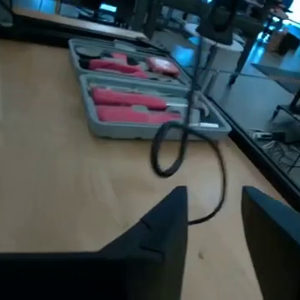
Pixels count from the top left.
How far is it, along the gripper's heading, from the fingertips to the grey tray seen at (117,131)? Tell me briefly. That'd be 208 mm.
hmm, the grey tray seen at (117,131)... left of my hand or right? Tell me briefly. left
